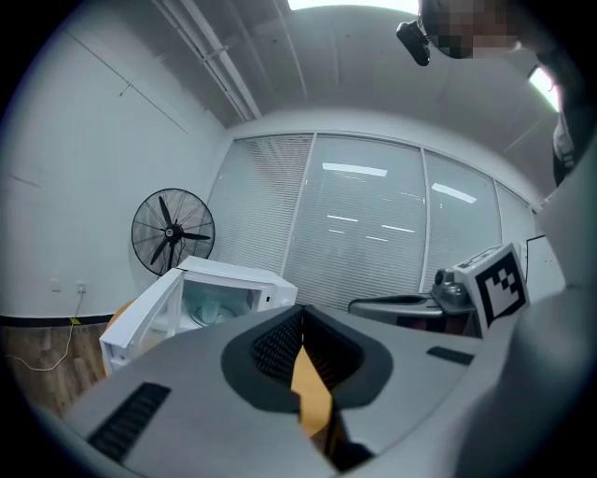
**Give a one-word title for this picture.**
Workspace

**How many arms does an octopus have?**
Eight

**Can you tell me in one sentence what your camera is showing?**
A gripper is in the foreground of a room with an open white microwave, a black fan by the wall and large glass panels with blinds behind.

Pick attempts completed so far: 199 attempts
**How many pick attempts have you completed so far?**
199 attempts

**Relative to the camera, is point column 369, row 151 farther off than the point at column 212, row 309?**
Yes.

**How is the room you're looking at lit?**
By bright white ceiling lights

